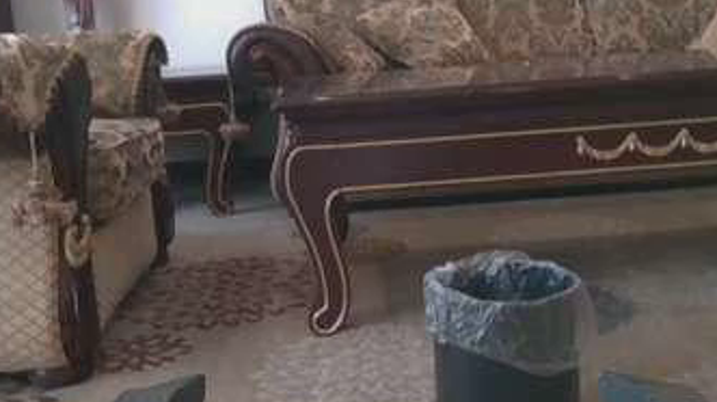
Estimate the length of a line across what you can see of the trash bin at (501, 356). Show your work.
Physical size: about 20.2 cm
Edge pixels: (435, 356), (577, 356)
Size in the image = 577 - 435 = 142 px
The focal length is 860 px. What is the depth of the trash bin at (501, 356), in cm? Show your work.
Distance = focal length * physical size / size in the image = 860 * 20.2 / 142 = 122.3 cm
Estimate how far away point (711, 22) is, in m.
3.333
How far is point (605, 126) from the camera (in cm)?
175.5
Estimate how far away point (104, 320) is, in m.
1.827
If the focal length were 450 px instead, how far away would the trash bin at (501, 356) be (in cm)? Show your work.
Distance = focal length * physical size / size in the image = 450 * 20.2 / 142 = 64.0 cm
